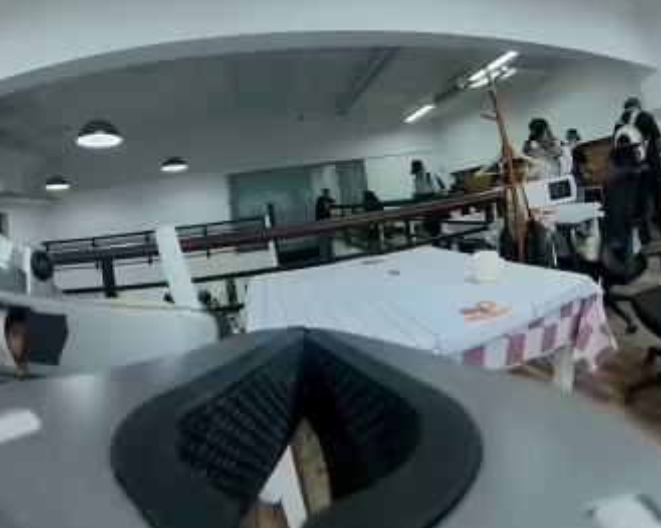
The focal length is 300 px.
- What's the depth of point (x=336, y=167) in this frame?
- Close to 5.81 m.
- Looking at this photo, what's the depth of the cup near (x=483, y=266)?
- Its depth is about 0.96 m.
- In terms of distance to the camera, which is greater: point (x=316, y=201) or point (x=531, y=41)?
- Point (x=316, y=201) is more distant.
